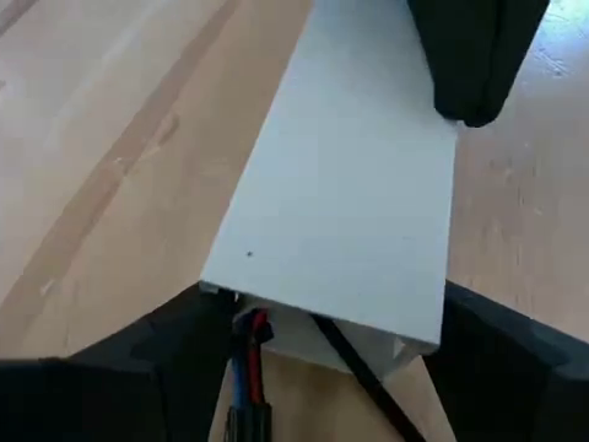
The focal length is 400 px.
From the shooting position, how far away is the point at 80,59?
225mm

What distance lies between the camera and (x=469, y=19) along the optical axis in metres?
0.108

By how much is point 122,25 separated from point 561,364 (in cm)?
28.0

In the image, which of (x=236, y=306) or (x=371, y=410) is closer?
(x=236, y=306)

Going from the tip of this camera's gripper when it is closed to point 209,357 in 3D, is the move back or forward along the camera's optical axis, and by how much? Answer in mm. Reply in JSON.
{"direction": "back", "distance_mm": 34}

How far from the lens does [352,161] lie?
0.365ft

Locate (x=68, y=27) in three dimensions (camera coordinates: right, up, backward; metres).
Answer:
(-0.141, 0.120, -0.242)

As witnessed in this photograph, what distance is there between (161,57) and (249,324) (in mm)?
181

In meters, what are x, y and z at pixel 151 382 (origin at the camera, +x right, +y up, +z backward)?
(-0.019, -0.022, -0.053)

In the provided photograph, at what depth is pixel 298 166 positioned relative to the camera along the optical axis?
0.110 m

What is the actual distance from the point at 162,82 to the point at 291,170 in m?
0.145

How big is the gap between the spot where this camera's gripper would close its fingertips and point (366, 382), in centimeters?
3.8

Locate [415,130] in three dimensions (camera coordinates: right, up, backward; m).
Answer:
(0.035, 0.026, -0.116)

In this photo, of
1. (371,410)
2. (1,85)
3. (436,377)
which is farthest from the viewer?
(1,85)

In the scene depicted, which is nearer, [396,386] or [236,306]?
[236,306]

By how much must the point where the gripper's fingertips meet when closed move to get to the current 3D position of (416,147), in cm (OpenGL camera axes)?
(2.8, 4.1, -0.5)

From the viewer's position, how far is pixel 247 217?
101 millimetres

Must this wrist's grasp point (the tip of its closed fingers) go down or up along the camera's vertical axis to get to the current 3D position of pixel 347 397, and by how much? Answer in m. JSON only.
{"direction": "down", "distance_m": 0.037}

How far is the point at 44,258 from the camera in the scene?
6.04 inches

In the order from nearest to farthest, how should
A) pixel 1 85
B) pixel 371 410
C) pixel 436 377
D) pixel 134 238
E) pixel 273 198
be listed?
pixel 436 377, pixel 273 198, pixel 371 410, pixel 134 238, pixel 1 85

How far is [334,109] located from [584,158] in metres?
0.159

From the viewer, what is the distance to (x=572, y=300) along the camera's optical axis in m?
0.159

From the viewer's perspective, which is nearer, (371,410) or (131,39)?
(371,410)

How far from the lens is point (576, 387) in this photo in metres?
0.049

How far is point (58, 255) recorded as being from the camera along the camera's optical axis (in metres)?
0.155

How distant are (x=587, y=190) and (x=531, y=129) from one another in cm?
4.2

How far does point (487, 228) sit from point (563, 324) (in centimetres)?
4.6
